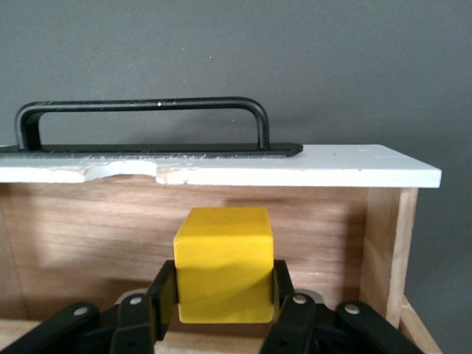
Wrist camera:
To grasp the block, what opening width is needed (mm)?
~49mm.
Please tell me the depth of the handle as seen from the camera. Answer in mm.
~169mm.
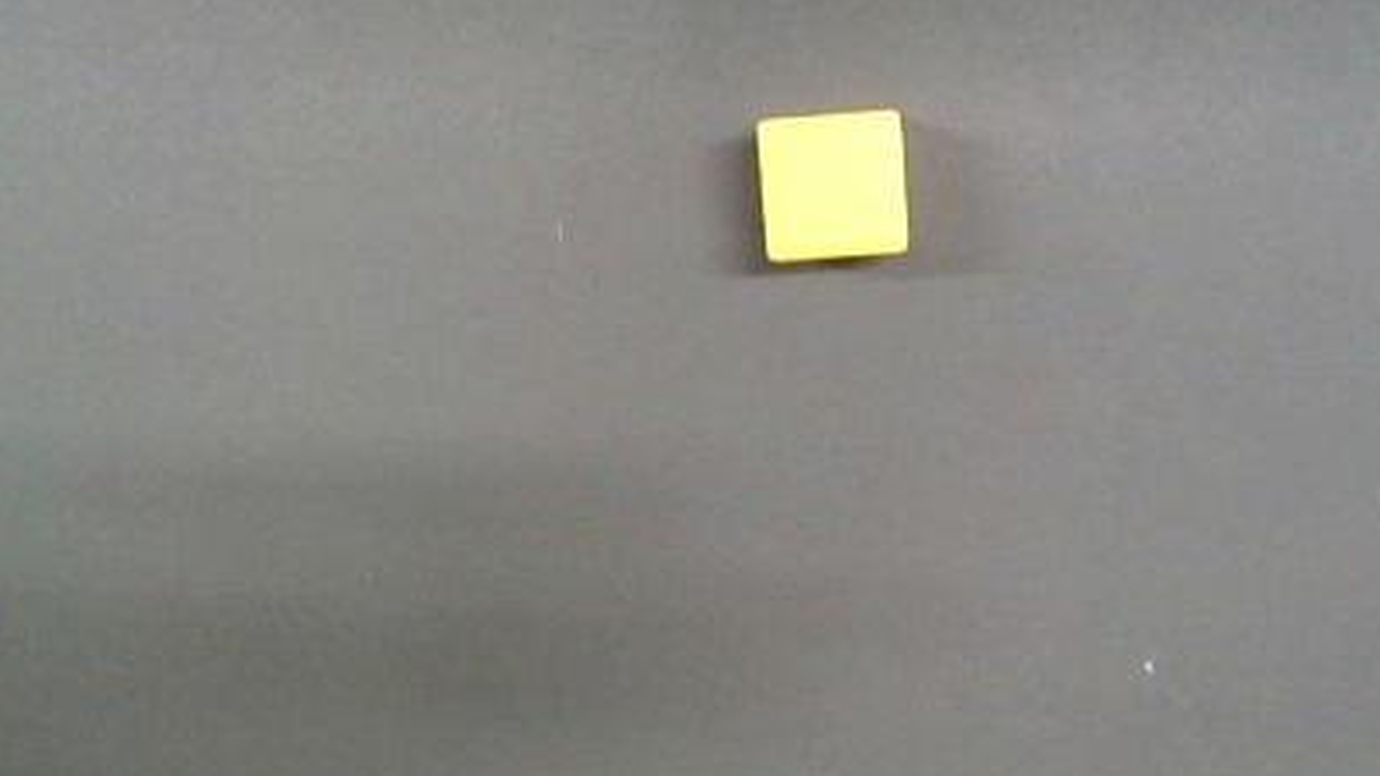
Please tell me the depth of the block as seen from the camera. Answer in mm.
~471mm.
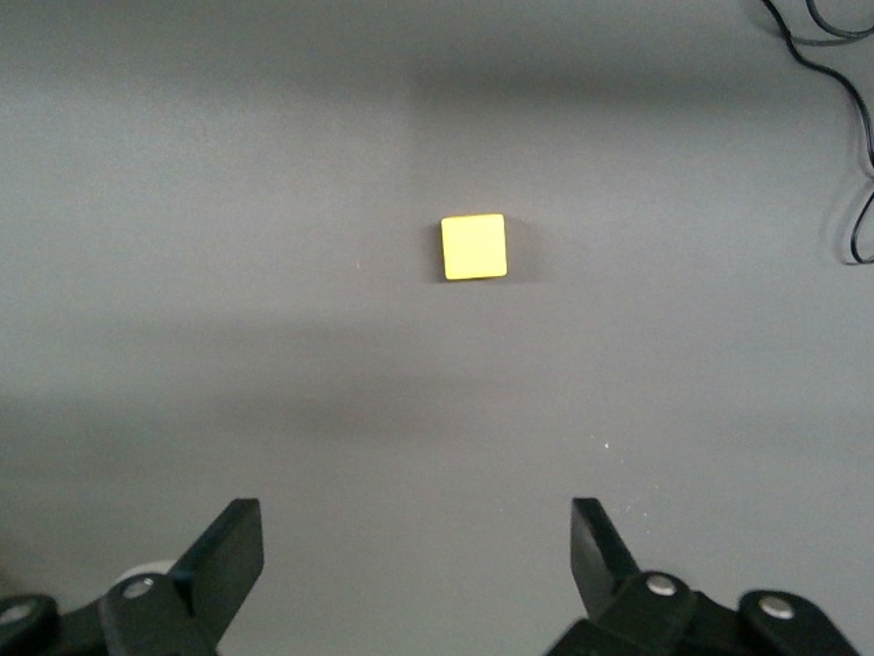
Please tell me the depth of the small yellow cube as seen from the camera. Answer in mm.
~432mm.
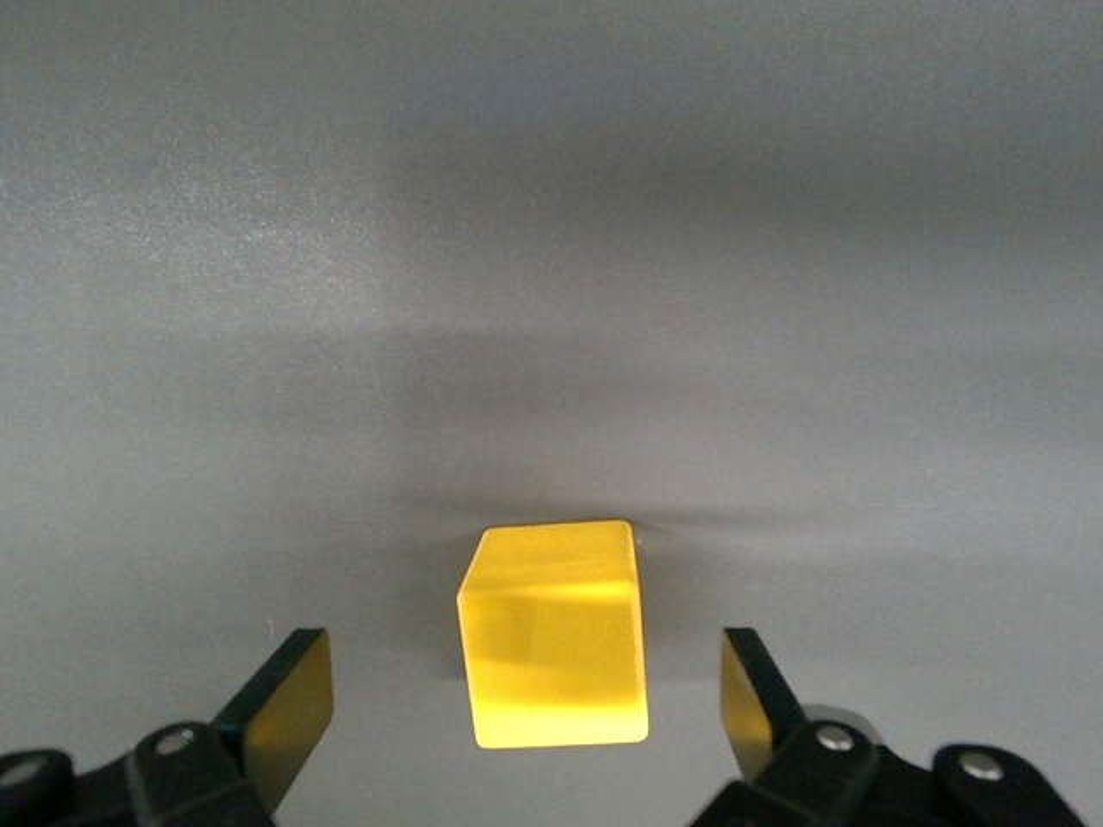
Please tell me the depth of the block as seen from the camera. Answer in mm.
~183mm.
